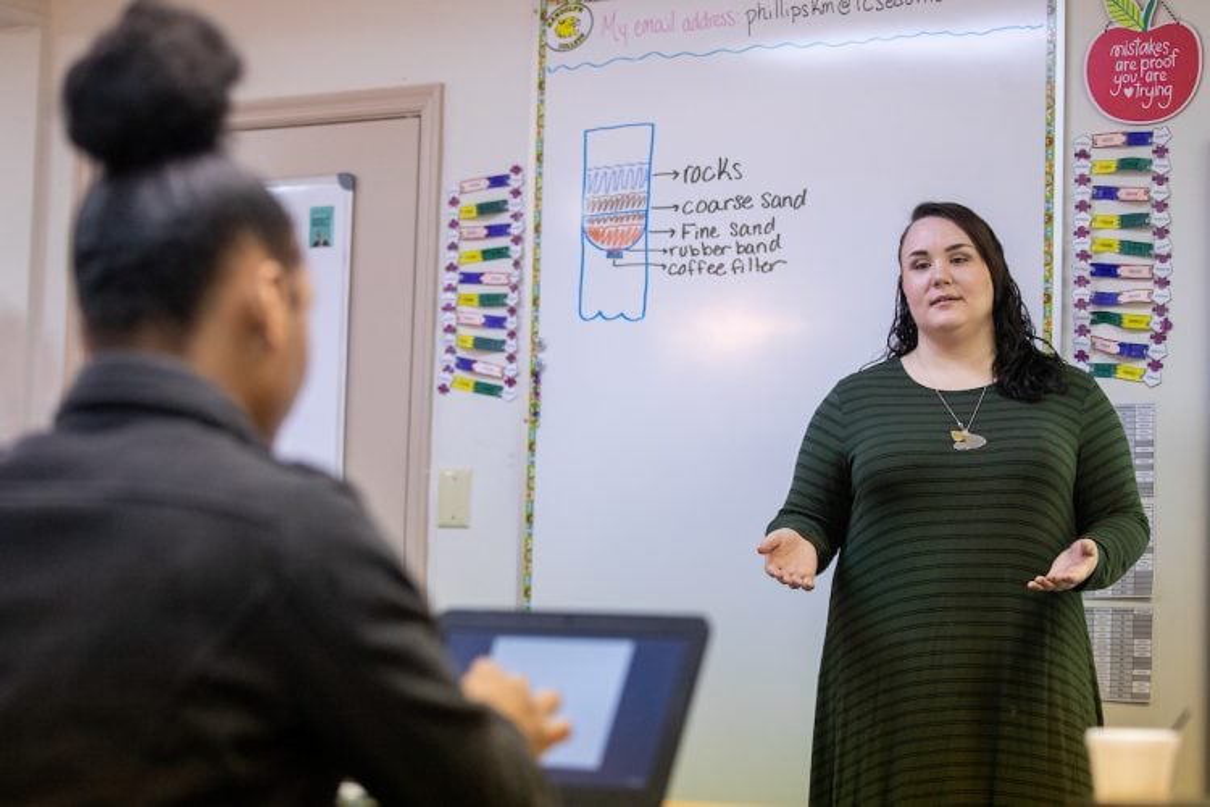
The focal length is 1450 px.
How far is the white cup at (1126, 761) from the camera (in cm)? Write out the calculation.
Edge pixels: (1085, 744), (1180, 744)
True size ≈ 8.4 cm
Size in pixels = 1180 − 1085 = 95 px
Distance from the camera = focal length × true size / size in pixels = 1450 × 8.4 / 95 = 128.2 cm
